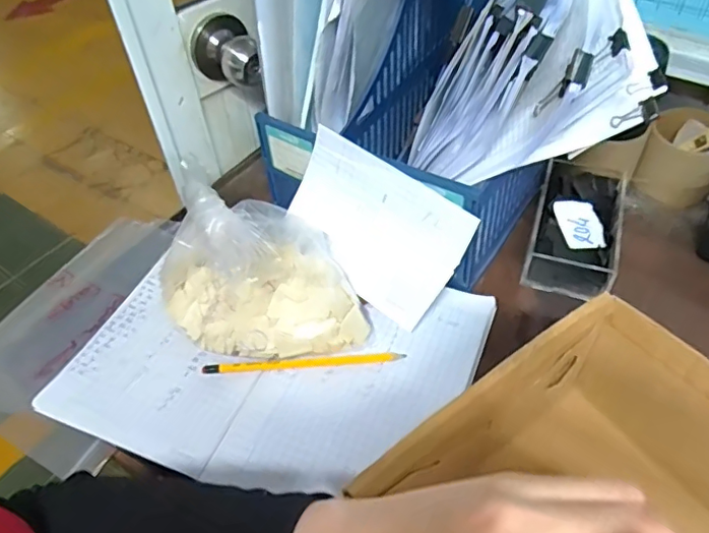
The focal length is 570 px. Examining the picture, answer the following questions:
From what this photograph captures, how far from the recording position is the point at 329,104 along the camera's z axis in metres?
0.553

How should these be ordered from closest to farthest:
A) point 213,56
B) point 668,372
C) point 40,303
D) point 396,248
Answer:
point 668,372
point 396,248
point 40,303
point 213,56

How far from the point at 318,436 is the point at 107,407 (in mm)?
189

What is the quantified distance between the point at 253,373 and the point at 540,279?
290 millimetres

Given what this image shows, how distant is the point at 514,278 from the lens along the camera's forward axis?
1.875ft

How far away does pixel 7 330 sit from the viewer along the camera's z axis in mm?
564

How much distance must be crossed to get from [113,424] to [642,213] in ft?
1.876

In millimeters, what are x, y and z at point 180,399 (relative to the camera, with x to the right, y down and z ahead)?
(-150, 114, 492)

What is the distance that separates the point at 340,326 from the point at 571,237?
247 millimetres

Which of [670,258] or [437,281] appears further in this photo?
[670,258]

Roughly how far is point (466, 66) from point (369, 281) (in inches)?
8.49

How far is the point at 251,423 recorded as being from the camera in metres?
0.473

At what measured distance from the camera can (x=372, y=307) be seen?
54.5 cm

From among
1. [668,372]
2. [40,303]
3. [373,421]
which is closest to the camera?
[668,372]

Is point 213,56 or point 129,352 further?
point 213,56

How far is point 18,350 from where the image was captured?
0.545 metres

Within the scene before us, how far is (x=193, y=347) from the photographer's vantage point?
1.730 ft

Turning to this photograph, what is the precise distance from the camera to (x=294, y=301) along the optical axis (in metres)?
0.504

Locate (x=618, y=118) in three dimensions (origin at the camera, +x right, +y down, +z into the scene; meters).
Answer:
(0.202, -0.113, 0.438)

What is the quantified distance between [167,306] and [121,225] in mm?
168

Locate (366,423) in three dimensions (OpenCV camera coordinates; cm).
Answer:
(1.0, 12.8, 46.7)

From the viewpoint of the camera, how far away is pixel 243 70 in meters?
0.619

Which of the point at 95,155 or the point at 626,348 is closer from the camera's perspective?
the point at 626,348
